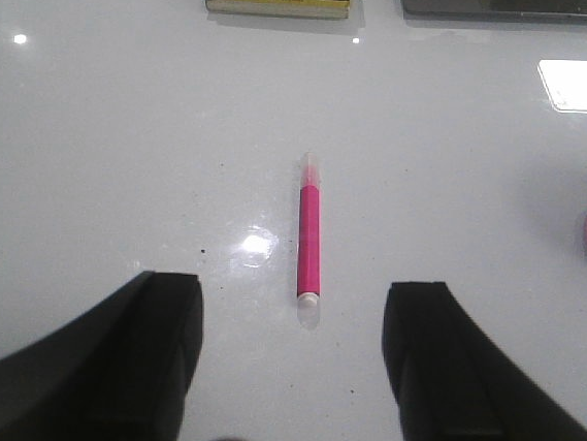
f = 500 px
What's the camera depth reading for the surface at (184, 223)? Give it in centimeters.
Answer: ~39.4 cm
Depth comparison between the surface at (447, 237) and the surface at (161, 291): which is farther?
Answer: the surface at (447, 237)
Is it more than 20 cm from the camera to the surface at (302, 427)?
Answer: yes
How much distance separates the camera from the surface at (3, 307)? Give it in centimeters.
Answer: ~35.3 cm
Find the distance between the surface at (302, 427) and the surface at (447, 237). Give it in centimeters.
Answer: ~17.6 cm
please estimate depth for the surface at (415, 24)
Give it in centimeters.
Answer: ~54.0 cm
